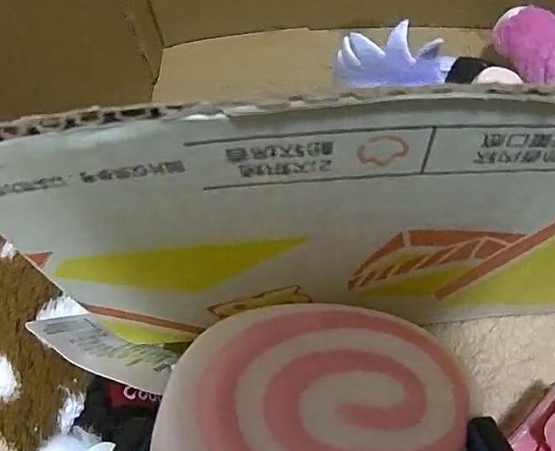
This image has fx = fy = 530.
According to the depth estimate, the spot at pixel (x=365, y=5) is twenty-one centimetres from the camera.
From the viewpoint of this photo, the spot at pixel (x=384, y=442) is nine centimetres away.
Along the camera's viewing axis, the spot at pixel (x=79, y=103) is fourteen centimetres out.
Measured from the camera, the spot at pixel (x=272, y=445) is eight centimetres away.
